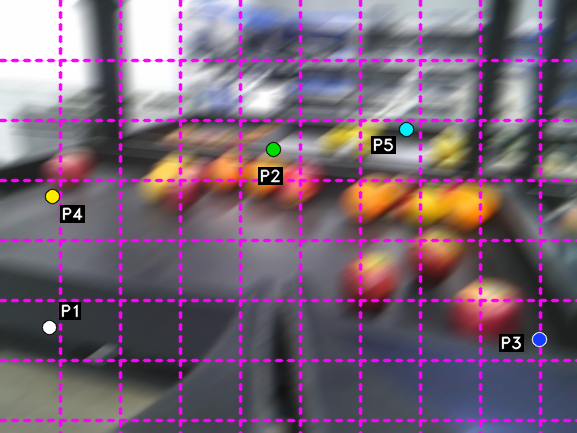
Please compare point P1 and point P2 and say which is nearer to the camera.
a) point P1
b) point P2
a) point P1
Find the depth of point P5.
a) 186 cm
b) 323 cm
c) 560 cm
a) 186 cm
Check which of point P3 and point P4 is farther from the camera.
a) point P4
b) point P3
a) point P4
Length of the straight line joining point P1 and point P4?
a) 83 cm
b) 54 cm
b) 54 cm
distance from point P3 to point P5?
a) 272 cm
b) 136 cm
b) 136 cm
